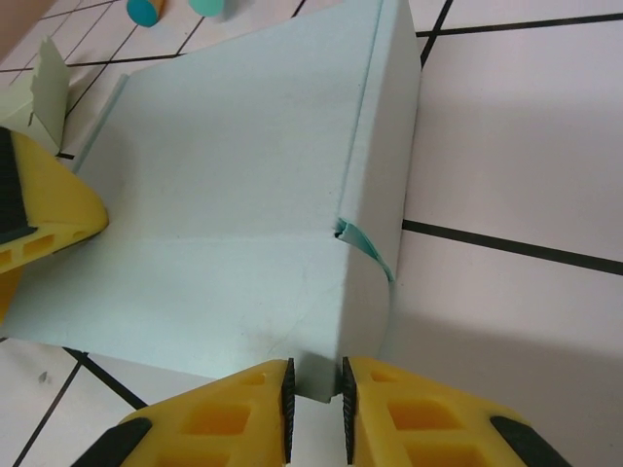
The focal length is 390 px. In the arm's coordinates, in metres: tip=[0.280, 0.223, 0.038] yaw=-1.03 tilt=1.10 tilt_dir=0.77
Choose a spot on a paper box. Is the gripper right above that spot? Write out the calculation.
Paper box: pixel (245, 162)
Where the gripper would land: (319, 379)
Gap right in the picture: about -0.019 m
Gap up in the picture: about 0.066 m
Picture right, in the arm's axes = (cos(yaw), sin(yaw)) = (cos(-1.03), sin(-1.03)) = (0.515, -0.857)
Picture up, in the arm's axes = (-sin(yaw), cos(yaw)) = (0.857, 0.515)
Move = gap right * picture right + gap up * picture up = -0.019 * (0.515, -0.857) + 0.066 * (0.857, 0.515) = (0.047, 0.050) m
New position = tip + move = (0.280, 0.223) + (0.047, 0.050) = (0.327, 0.273) m
Length of the move = sqrt(0.047^2 + 0.050^2) = 0.069 m
Lined up (within 0.02 m)? 0.069 >= 0.02, so no
